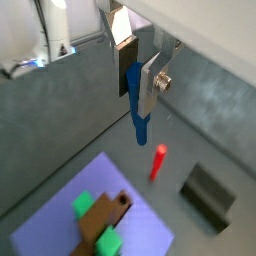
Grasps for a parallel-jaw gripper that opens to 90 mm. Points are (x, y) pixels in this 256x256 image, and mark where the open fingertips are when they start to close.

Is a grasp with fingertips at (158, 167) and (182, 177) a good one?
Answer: No

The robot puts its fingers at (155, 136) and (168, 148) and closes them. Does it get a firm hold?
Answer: No

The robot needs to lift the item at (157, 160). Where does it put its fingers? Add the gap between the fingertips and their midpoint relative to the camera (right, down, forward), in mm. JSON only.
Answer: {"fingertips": [[151, 154], [166, 163]], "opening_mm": 42, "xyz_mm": [89, 59, 414]}

